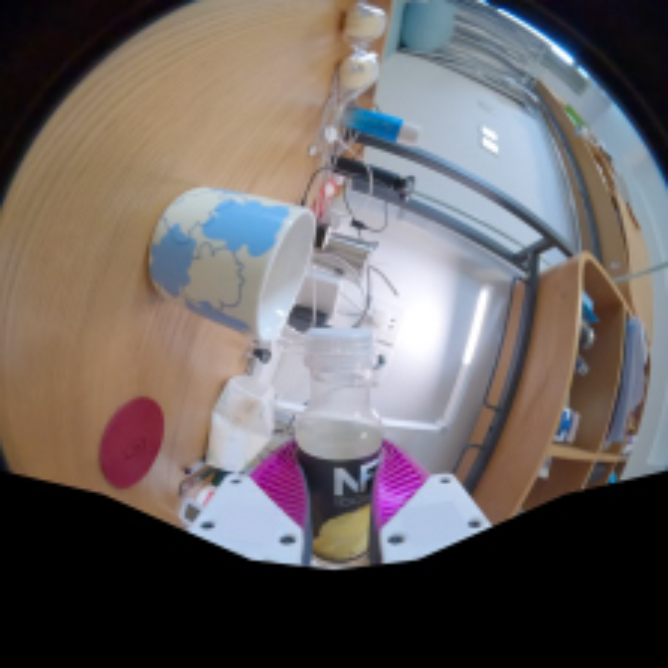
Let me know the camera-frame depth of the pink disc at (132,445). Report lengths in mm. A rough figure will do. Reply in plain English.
In this image, the depth of the pink disc at (132,445) is roughly 140 millimetres.

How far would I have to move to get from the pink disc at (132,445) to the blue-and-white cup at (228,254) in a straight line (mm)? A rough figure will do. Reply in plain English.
In the real scene, the pink disc at (132,445) and the blue-and-white cup at (228,254) are separated by 169 millimetres, point to point.

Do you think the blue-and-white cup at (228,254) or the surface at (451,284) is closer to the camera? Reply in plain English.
Out of the blue-and-white cup at (228,254) and the surface at (451,284), closest to the camera is the blue-and-white cup at (228,254).

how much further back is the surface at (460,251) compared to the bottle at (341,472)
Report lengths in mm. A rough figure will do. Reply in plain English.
The surface at (460,251) sits deeper in the scene than the bottle at (341,472), by 492 millimetres.

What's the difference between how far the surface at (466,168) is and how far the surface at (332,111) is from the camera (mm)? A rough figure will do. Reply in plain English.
The distance from the camera to the surface at (466,168) minus the distance to the surface at (332,111) comes out to 360 millimetres.

